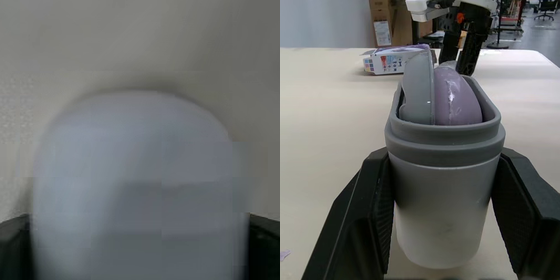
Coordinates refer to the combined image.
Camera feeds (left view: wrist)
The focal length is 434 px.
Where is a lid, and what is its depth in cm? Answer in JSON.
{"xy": [135, 184], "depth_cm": 7.8}
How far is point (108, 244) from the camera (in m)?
0.08
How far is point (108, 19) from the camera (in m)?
0.09
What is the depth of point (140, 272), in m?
0.08
